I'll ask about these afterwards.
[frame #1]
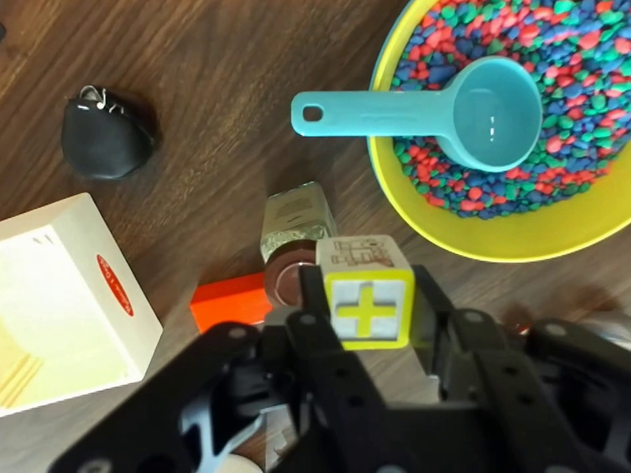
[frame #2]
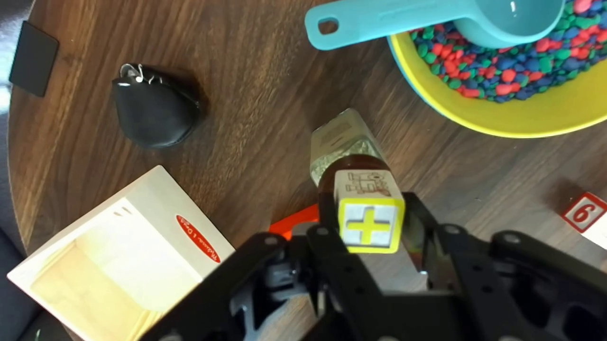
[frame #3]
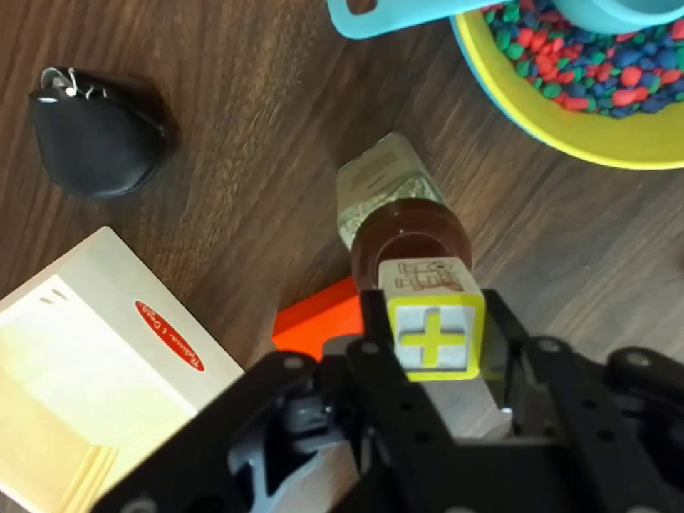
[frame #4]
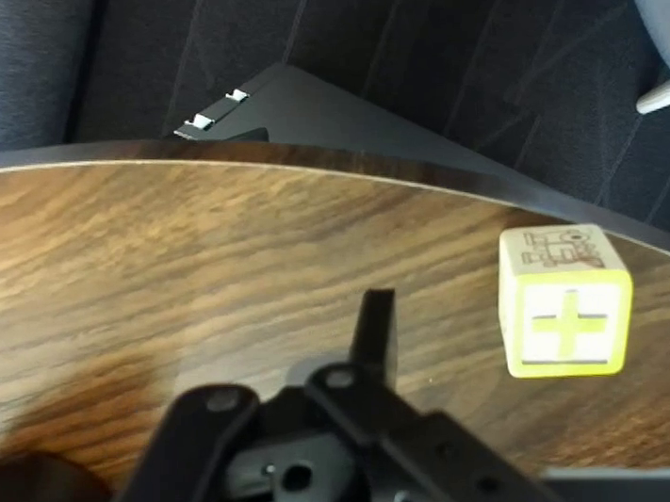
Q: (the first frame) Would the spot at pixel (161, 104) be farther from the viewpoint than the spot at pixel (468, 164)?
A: yes
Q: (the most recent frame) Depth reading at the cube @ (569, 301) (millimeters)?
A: 165 millimeters
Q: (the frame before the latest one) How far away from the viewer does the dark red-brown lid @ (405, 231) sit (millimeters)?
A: 182 millimeters
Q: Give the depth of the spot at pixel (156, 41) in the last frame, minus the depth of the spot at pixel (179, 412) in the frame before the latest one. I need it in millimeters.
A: 886 millimeters
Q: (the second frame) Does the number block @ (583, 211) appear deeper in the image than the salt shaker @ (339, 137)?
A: yes
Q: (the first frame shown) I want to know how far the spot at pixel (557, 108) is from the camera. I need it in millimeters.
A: 292 millimeters
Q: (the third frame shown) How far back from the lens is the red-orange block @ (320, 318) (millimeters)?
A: 290 millimeters
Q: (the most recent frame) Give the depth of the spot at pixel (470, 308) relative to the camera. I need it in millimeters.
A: 203 millimeters
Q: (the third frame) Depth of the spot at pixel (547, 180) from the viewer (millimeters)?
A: 288 millimeters
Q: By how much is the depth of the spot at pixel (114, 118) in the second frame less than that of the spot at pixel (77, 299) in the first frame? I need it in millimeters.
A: 96 millimeters
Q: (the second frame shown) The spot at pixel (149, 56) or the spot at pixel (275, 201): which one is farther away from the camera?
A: the spot at pixel (275, 201)
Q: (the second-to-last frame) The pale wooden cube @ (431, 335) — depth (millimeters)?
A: 152 millimeters
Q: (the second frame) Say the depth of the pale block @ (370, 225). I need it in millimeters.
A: 157 millimeters
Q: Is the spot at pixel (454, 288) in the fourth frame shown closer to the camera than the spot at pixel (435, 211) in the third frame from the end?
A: yes
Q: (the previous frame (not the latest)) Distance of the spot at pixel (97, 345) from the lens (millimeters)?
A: 326 millimeters
